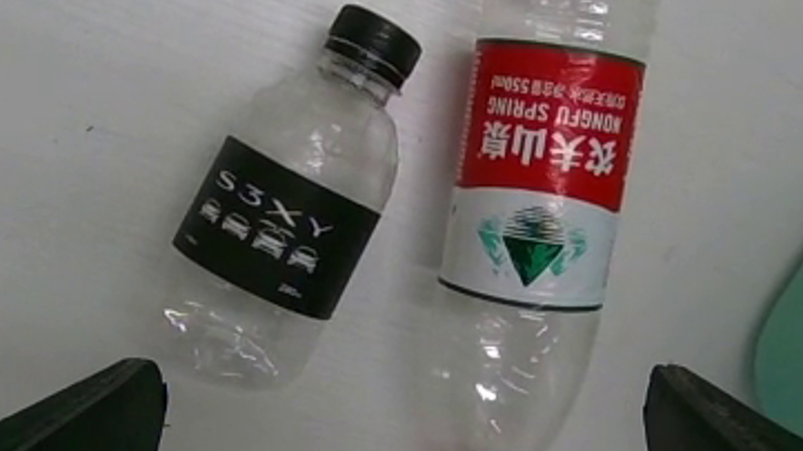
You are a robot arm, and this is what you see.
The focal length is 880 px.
To crop the black-label bottle seen at <288, 227> out of this picture while leaving the red-label bottle seen at <537, 221> in, which edge, right or left, should the crop come from? left
Sweeping your eyes across from the right edge, would the red-label bottle seen at <537, 221> be seen after or before the midpoint? before
